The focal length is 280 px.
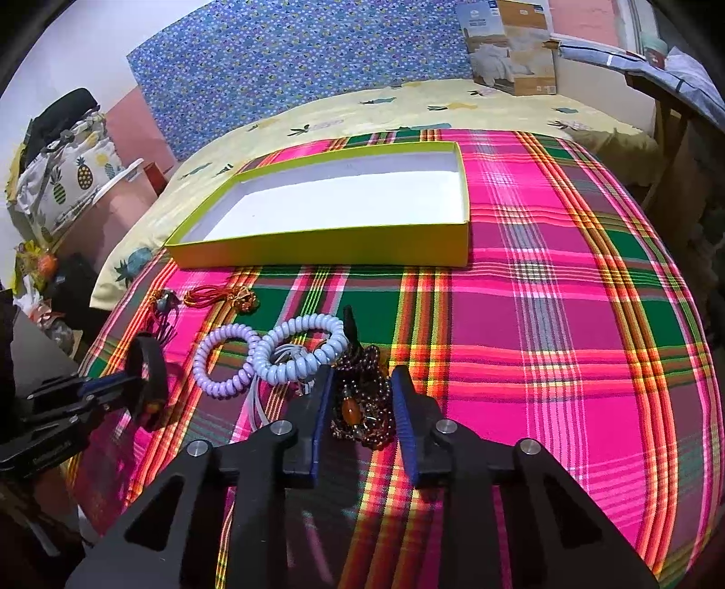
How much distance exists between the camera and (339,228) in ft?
0.542

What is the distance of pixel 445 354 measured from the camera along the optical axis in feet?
0.441

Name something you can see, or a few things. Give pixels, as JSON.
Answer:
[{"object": "brown bead bracelet", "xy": [363, 408]}]

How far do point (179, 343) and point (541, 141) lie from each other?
47.9 cm

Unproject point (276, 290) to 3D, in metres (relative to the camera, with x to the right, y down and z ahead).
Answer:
(-0.060, -0.010, 0.193)

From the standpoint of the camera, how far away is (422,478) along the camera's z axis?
6.2 cm

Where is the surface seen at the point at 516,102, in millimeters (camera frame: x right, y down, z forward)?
(603, -782, 742)

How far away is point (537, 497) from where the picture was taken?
0.044 meters

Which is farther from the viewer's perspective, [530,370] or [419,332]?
[419,332]

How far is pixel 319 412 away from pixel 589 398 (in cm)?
12.7

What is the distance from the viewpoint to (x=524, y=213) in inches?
7.53

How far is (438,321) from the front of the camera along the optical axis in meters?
0.147

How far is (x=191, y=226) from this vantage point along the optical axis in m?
0.264

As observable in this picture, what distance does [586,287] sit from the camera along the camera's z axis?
13.5 cm

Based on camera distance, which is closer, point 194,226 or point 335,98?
point 194,226

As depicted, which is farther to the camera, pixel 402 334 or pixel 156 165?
pixel 156 165

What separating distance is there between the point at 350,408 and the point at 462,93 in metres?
1.331

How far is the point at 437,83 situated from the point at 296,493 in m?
1.609
